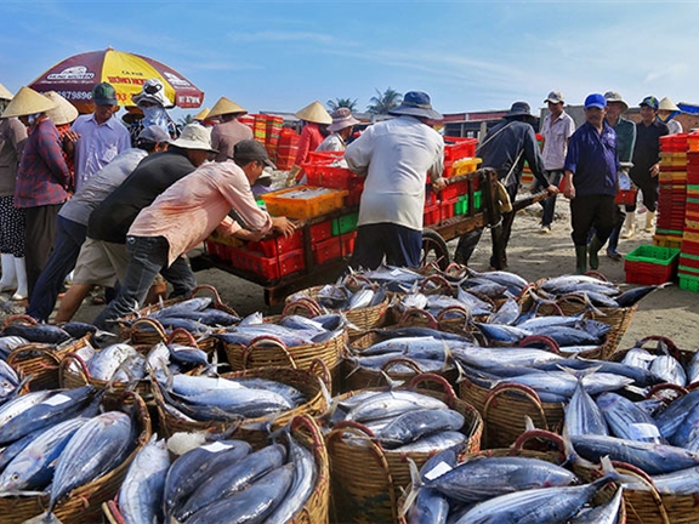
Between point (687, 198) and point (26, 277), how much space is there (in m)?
7.54

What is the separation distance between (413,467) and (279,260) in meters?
3.14

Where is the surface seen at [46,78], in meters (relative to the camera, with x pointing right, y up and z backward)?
(-5.72, 3.47, -10.65)

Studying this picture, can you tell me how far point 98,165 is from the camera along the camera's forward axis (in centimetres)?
602

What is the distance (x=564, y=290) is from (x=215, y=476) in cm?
307

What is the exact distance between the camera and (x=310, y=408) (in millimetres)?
2436

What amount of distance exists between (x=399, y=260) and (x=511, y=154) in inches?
102

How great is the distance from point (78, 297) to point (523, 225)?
8.69 metres

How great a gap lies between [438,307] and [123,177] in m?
3.03

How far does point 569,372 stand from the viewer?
2.71m

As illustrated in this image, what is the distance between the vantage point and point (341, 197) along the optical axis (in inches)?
210

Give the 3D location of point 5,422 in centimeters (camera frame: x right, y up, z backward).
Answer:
(-145, -68, -238)

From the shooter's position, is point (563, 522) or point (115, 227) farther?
point (115, 227)

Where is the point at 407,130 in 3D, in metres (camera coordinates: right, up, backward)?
(0.52, 1.18, -5.11)

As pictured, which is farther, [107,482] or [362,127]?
[362,127]

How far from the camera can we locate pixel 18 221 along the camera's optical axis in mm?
6242

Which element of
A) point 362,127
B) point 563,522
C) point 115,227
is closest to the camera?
point 563,522

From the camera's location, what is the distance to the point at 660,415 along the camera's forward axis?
251cm

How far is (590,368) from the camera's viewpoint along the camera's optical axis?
8.98ft

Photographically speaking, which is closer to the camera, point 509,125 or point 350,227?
point 350,227

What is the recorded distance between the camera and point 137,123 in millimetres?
7039

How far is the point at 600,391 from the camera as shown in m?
2.64

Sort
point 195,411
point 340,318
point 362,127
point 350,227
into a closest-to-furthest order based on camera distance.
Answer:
point 195,411
point 340,318
point 350,227
point 362,127
